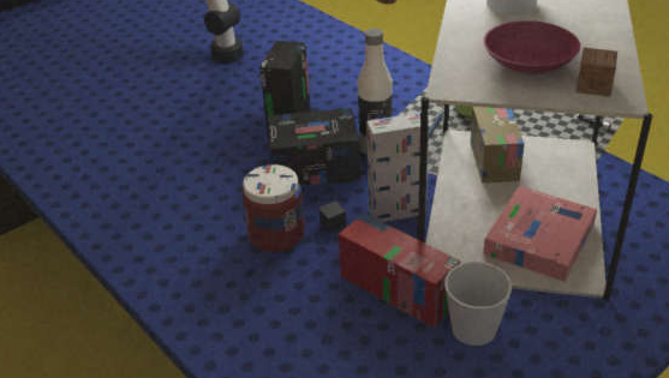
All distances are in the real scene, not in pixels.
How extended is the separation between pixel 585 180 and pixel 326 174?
1.452ft

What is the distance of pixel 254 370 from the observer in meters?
1.07

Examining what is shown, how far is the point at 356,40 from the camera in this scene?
1794 mm

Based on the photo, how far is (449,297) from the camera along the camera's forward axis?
41.04 inches

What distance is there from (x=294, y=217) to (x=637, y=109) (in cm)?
52.3

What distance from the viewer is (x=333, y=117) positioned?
4.569 ft

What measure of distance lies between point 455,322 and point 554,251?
206 mm

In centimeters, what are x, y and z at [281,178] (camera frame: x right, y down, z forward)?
(-8.0, -1.6, 121.6)

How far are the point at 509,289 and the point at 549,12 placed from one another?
423 millimetres

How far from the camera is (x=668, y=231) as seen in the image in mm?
1245

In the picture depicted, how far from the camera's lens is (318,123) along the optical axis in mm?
1380

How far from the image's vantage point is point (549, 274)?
45.90 inches

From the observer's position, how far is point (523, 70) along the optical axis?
100.5 centimetres

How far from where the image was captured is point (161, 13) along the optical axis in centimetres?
194.1

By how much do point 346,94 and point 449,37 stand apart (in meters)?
0.51

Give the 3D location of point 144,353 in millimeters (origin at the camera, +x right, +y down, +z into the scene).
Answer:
(-445, 387, 1901)

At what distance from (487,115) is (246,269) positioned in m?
0.49

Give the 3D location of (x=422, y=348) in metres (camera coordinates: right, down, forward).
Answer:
(0.119, 0.217, 1.084)
